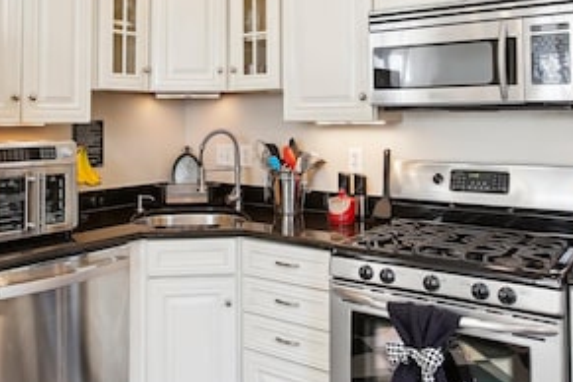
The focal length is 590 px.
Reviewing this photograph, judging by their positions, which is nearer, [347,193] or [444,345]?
[444,345]

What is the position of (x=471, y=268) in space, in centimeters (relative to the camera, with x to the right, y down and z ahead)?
(60, 25, 203)

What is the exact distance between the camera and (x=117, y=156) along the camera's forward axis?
10.2ft

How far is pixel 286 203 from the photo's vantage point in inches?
116

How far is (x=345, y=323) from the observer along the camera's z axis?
2.29 metres

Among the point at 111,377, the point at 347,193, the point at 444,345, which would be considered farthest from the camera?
the point at 347,193

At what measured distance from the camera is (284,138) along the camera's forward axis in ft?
10.4

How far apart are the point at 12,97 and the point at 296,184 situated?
4.52ft

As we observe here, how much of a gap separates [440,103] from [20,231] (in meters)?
1.72

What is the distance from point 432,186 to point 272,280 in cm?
84

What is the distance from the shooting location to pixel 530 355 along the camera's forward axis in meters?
1.95

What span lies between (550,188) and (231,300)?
1.41 meters

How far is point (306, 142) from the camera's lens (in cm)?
310

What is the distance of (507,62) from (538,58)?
4.1 inches

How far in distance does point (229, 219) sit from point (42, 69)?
120 cm

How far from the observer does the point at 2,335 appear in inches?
79.4

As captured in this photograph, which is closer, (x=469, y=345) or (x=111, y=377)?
(x=469, y=345)

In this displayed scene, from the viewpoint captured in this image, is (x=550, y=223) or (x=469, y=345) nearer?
(x=469, y=345)

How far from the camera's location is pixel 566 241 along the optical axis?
7.87ft

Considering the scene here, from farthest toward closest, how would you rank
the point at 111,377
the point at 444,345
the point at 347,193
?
the point at 347,193
the point at 111,377
the point at 444,345

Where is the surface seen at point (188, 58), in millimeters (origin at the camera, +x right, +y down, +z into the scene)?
(-501, -675, 2878)

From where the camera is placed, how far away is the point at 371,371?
7.42 ft

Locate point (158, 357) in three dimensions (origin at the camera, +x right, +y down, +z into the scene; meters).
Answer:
(-0.57, 0.72, 2.61)
